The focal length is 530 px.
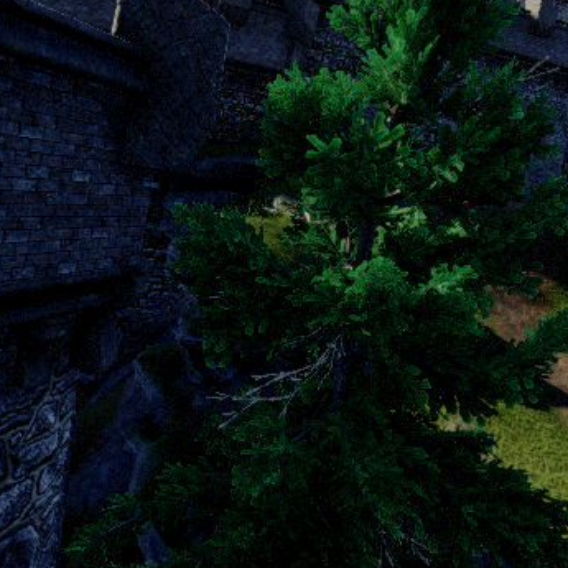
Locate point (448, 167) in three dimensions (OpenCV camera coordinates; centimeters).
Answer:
(158, -116, 516)

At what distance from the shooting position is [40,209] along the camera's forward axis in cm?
479

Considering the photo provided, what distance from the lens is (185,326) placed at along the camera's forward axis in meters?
16.3

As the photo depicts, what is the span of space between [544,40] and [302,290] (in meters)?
32.9

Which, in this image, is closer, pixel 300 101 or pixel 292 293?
pixel 300 101

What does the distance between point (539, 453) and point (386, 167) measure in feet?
33.3

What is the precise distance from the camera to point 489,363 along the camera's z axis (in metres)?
6.17

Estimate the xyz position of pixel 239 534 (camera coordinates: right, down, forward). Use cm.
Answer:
(-37, 189, 441)

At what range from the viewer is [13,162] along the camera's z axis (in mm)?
4369

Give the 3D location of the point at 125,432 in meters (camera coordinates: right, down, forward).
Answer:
(-4.94, 4.44, 16.75)

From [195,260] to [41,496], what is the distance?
3702 millimetres

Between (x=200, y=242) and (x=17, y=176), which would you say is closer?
(x=17, y=176)

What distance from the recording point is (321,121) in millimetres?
4735

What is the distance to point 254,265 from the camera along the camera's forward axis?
5.40m

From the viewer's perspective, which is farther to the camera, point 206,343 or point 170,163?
point 206,343

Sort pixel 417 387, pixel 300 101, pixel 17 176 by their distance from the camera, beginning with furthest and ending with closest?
pixel 417 387, pixel 300 101, pixel 17 176

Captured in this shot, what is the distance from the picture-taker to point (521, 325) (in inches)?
695

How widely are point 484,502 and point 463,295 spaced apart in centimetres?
306

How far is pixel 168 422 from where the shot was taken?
15.9 m

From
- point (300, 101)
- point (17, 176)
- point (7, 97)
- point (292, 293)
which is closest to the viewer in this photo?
point (7, 97)

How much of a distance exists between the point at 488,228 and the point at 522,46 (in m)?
30.4

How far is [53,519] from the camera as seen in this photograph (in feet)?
24.1

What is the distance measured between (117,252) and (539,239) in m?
19.3
